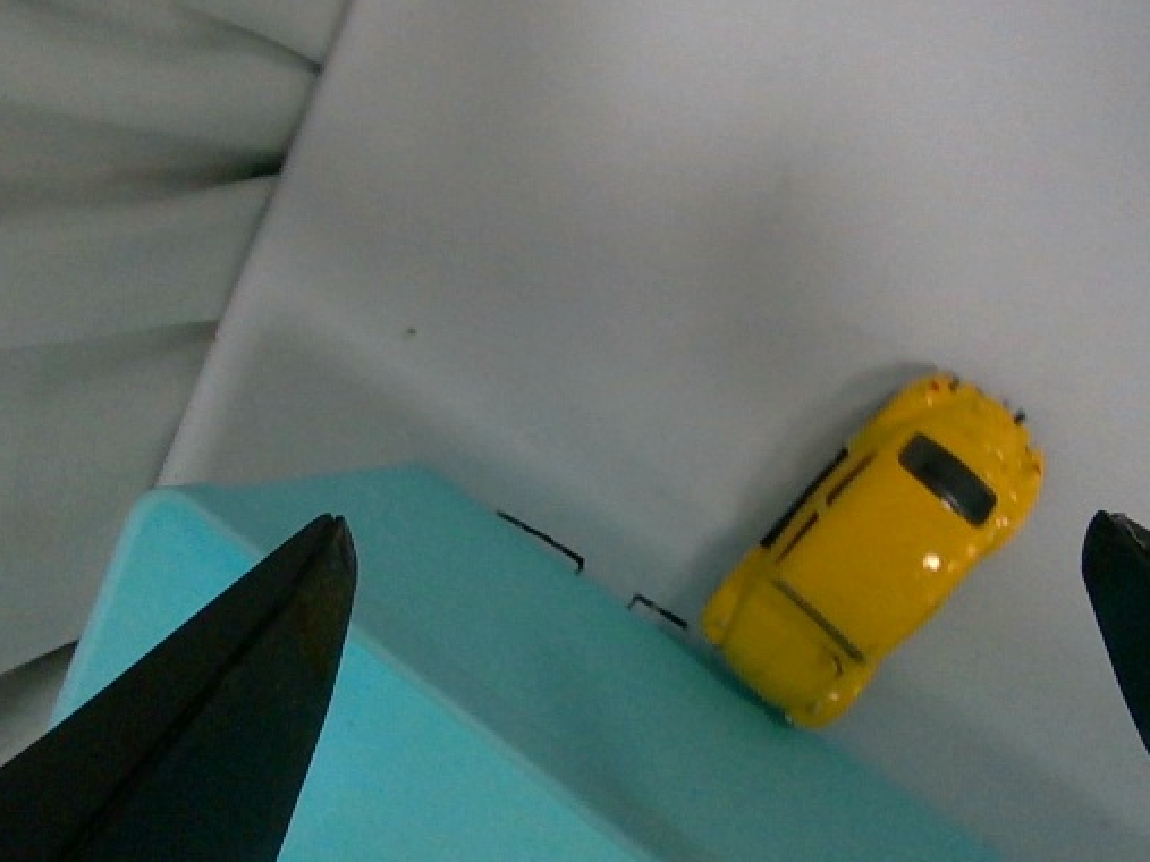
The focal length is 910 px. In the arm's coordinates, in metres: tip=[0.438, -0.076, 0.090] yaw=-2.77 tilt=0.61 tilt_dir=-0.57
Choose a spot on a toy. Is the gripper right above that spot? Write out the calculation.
Toy: pixel (878, 547)
Where the gripper would land: (876, 385)
Gap right in the image ≈ 0.007 m
Gap up in the image ≈ -0.036 m
Image right, in the arm's axes = (cos(yaw), sin(yaw)) = (cos(-2.77), sin(-2.77)) = (-0.932, -0.363)
Image up, in the arm's axes = (-sin(yaw), cos(yaw)) = (0.363, -0.932)
Move = gap right × image right + gap up × image up = 0.007 × (-0.932, -0.363) + (-0.036) × (0.363, -0.932) = (-0.020, 0.031) m
New position = tip + move = (0.438, -0.076) + (-0.020, 0.031) = (0.418, -0.045) m
Distance to move = √((-0.020)² + 0.031²) = 0.037 m
Lined up (within 0.02 m)? 0.037 ≥ 0.02, so no
